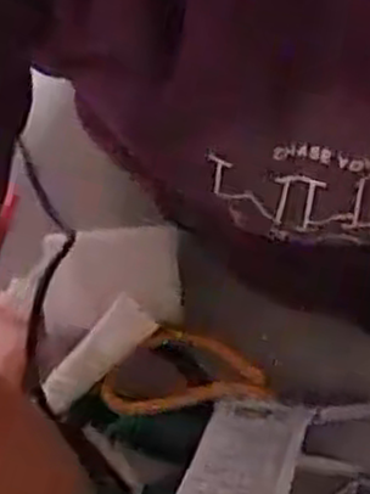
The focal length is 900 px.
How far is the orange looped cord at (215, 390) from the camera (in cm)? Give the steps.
Endpoints: (99, 392), (263, 370)
Real span ≈ 9.9 cm
Apparent span = √((263 - 99)² + (392 - 370)²) = 165 px
Distance from the camera = focal length × real span / apparent span = 900 × 9.9 / 165 = 54.0 cm
